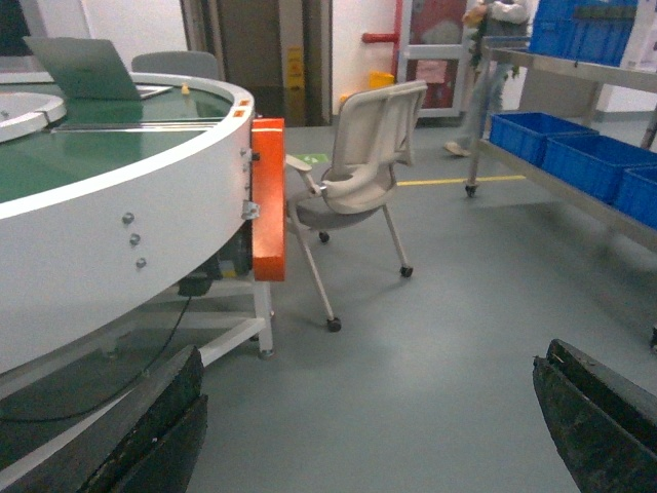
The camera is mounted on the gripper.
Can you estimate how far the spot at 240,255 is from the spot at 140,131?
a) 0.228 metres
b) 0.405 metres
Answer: b
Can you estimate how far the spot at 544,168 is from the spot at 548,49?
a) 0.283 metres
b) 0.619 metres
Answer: b
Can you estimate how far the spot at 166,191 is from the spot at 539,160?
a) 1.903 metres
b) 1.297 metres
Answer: a
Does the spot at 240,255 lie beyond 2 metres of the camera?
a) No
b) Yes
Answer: a
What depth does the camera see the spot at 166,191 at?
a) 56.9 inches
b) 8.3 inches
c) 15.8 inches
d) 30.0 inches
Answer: d
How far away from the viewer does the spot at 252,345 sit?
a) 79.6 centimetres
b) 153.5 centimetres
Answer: b
